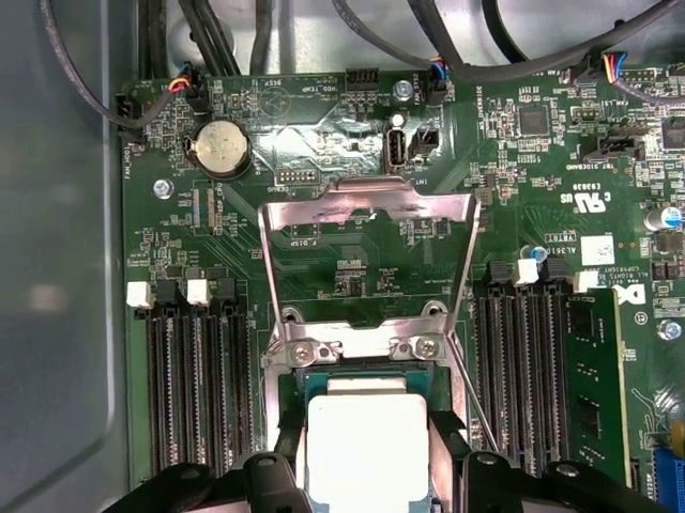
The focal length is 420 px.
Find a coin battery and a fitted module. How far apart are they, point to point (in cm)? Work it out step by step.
Coin battery: pixel (218, 143), depth ~ 15.8 cm
Fitted module: pixel (589, 375), depth ~ 14.6 cm
Difference in the image plane ~ 15.7 cm
Depth difference = 15.8 - 14.6 = 1.2 cm
Total distance = sqrt(difference in the image plane**2 + depth difference**2) = sqrt(15.7**2 + 1.2**2) = 15.7 cm
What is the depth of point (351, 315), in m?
0.163
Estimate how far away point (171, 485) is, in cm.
9.1
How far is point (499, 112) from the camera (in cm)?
16.8
